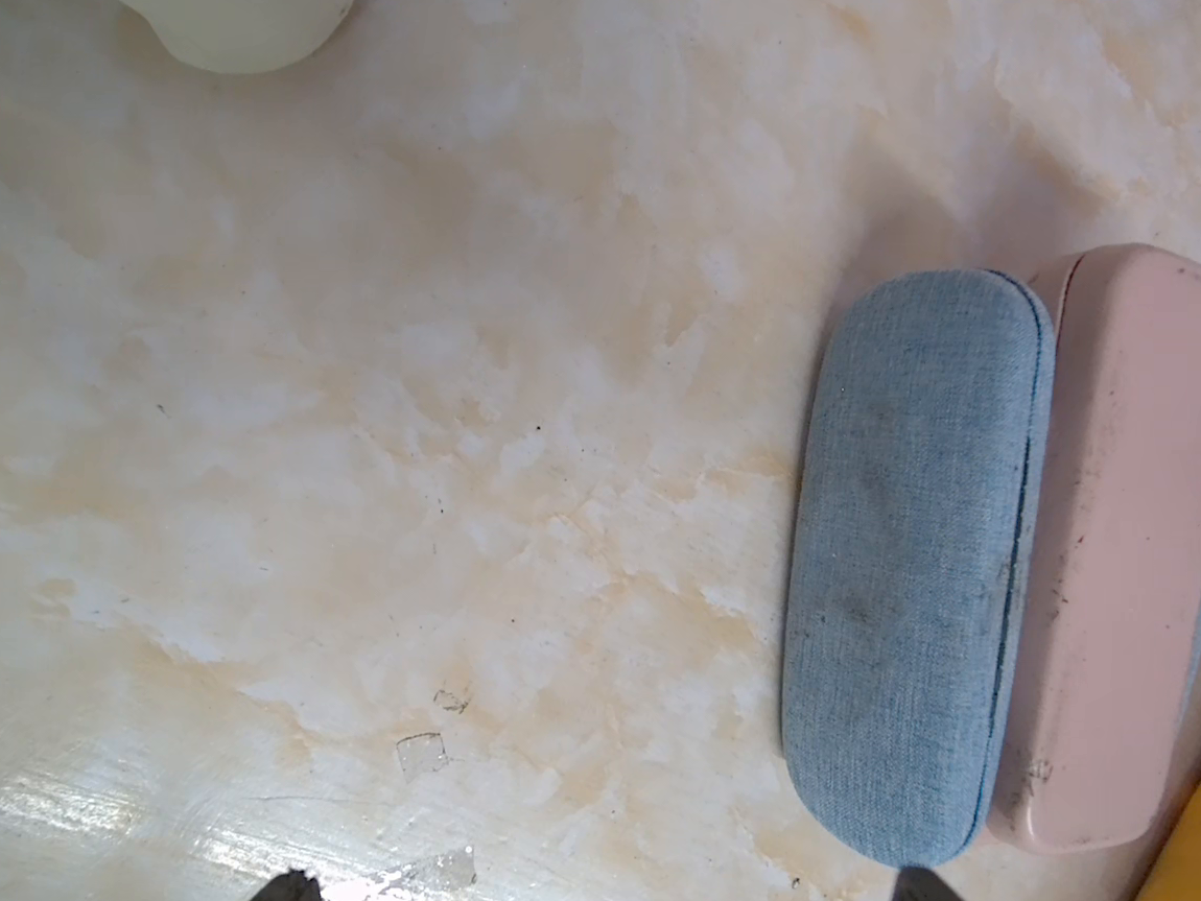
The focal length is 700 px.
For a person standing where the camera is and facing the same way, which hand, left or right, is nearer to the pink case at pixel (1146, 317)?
right
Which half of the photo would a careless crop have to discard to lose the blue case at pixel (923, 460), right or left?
right
